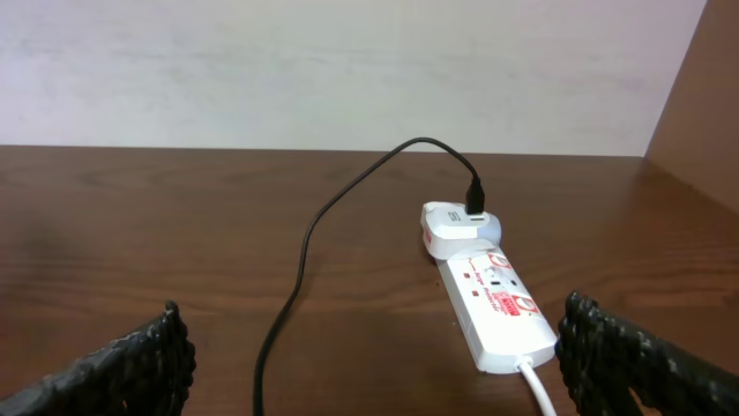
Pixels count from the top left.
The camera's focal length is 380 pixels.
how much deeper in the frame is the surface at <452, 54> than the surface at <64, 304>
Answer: The surface at <452, 54> sits 9.7 inches further back.
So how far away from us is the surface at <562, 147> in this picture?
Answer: The depth is 25.4 inches.
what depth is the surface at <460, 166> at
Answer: That's 22.9 inches.
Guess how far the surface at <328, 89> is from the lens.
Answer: 22.4 inches from the camera.
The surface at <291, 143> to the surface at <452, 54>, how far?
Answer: 11.1 inches or so.
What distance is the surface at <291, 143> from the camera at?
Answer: It's roughly 23.9 inches from the lens.
